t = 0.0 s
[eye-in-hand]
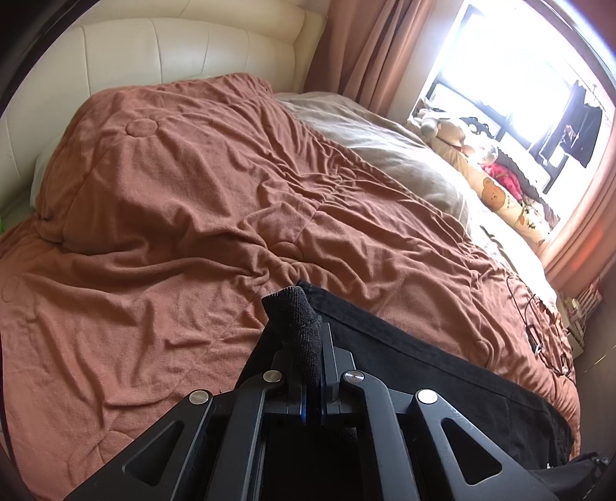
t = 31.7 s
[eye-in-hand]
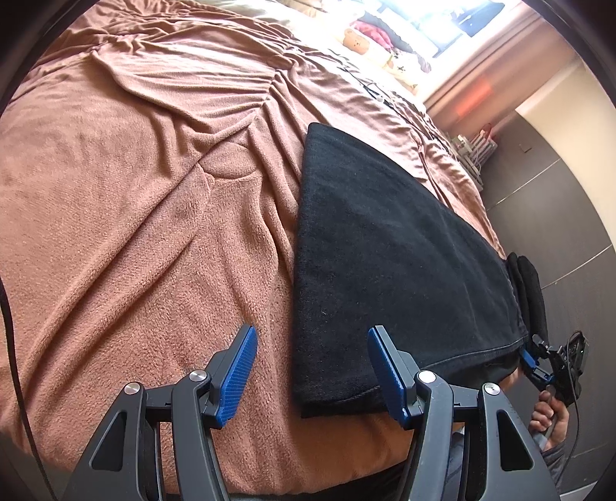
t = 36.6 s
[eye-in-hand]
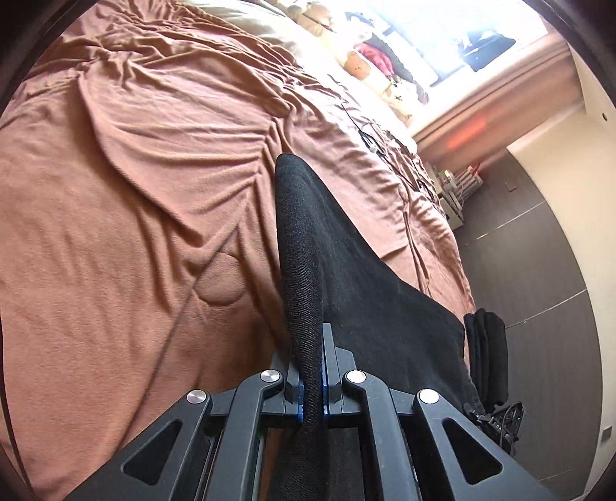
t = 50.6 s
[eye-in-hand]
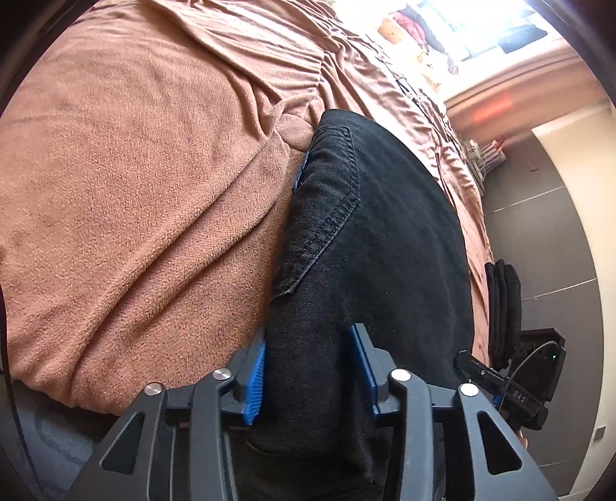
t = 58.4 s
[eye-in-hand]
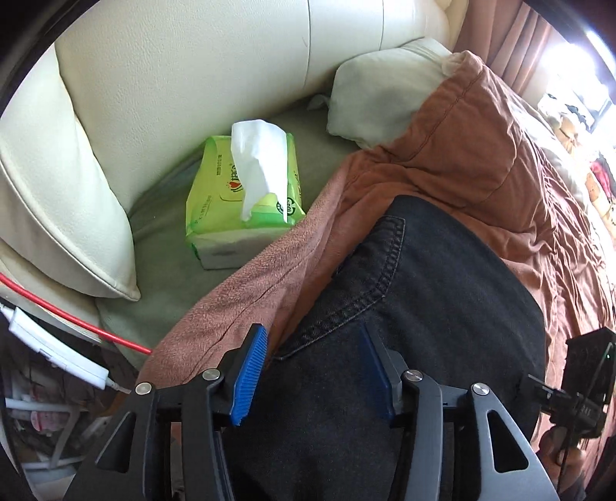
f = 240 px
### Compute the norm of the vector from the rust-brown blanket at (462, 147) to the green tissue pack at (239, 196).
approx. 26.7cm

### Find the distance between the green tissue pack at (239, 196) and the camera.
approx. 16.1cm

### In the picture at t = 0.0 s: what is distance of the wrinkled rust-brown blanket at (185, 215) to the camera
approx. 26.3cm

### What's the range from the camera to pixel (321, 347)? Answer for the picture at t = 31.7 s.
approx. 13.6cm

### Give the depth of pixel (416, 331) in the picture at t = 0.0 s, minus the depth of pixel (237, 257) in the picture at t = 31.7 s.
17.9cm

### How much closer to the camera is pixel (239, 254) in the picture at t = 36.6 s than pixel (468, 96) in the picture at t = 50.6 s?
77.0cm

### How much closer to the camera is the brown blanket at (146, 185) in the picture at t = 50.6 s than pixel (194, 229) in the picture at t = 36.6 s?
9.3cm

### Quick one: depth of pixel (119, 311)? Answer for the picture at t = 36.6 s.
approx. 13.6cm

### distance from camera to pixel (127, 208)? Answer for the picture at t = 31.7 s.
approx. 11.7cm

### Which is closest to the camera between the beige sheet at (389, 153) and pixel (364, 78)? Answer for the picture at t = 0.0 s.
the beige sheet at (389, 153)

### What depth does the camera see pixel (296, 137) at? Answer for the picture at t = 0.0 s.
approx. 54.1cm

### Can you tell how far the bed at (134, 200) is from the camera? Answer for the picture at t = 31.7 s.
approx. 12.1cm

